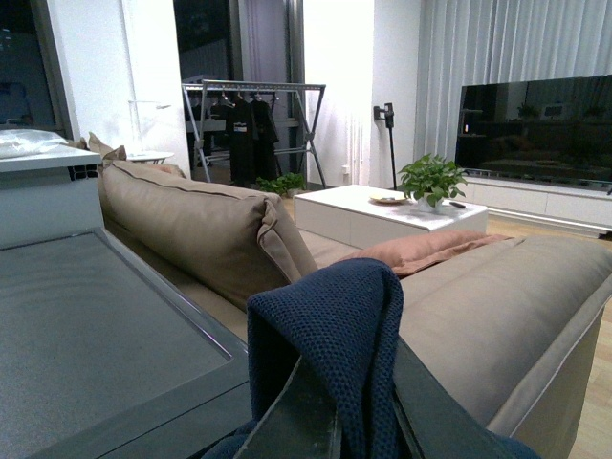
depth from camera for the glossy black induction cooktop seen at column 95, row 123 The camera can't see the glossy black induction cooktop from here.
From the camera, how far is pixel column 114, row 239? Roughly 57.0 centimeters from the viewpoint.
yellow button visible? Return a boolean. False
